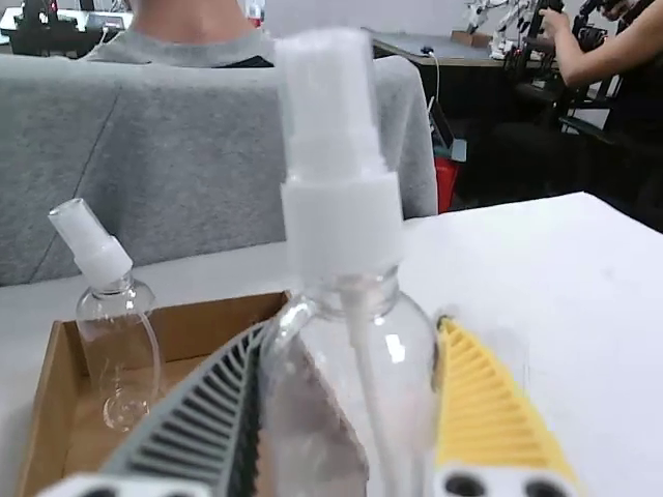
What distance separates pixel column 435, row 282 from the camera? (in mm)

The camera is 491 millimetres from pixel column 435, row 282.

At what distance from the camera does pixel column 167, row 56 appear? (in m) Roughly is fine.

Depth: 0.49 metres.

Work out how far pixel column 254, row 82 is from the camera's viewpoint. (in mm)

451 millimetres, roughly.

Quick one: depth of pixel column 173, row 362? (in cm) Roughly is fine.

Looks like 38 centimetres.

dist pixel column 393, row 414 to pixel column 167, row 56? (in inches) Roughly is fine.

~19 inches

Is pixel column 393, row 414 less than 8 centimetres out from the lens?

no

